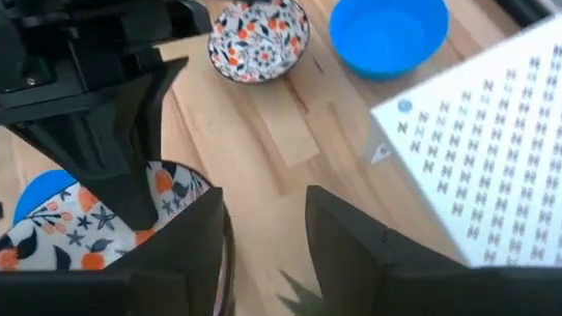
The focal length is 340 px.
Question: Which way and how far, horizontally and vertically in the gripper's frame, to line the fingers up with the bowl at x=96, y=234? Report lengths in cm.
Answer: 7.8 centimeters left, then 4.3 centimeters down

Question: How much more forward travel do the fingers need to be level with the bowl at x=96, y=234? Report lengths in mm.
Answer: 40 millimeters

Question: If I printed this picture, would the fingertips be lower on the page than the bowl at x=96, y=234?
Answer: no

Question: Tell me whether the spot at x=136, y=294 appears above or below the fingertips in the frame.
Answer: below

